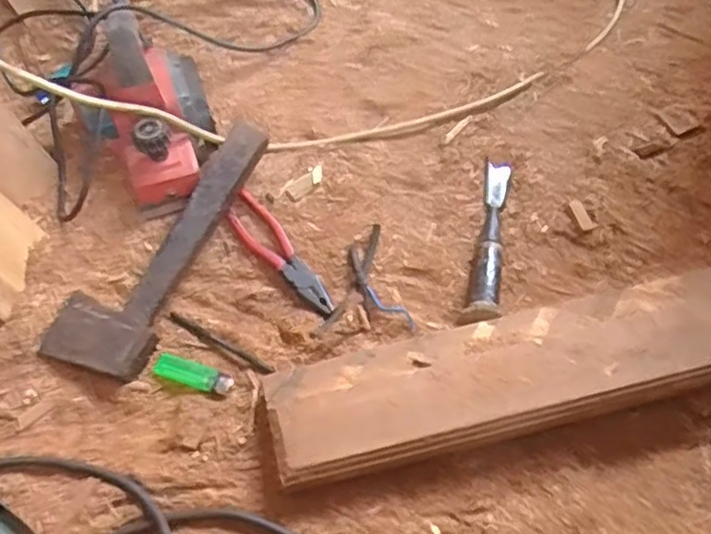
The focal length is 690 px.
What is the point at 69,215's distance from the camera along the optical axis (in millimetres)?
797

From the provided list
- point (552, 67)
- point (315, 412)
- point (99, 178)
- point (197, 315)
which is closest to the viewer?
point (315, 412)

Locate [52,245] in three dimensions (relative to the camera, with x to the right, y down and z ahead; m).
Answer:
(-0.346, -0.024, 0.784)

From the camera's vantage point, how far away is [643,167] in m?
0.882

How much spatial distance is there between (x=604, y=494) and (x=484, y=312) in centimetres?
21.6

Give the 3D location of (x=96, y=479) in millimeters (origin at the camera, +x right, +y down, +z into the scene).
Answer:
(-257, 211, 683)

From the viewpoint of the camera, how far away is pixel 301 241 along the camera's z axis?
817 mm

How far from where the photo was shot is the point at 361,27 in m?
0.997

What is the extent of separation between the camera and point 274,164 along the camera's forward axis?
0.872 m

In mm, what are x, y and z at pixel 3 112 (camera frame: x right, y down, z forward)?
(-399, -175, 779)

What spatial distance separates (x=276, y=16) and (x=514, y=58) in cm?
34.8

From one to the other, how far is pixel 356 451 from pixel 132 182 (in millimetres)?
423

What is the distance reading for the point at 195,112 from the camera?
859 mm

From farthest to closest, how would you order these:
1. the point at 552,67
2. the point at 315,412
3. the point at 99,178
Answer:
the point at 552,67 > the point at 99,178 > the point at 315,412

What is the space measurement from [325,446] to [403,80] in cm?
52.6

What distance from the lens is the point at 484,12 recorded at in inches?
40.60

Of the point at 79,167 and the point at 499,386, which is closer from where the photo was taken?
the point at 499,386

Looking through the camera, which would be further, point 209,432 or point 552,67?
point 552,67

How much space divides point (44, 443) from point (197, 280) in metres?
0.230

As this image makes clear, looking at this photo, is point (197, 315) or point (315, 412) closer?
point (315, 412)

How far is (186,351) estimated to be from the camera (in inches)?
29.36

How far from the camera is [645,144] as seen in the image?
0.899m

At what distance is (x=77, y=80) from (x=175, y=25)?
194 millimetres
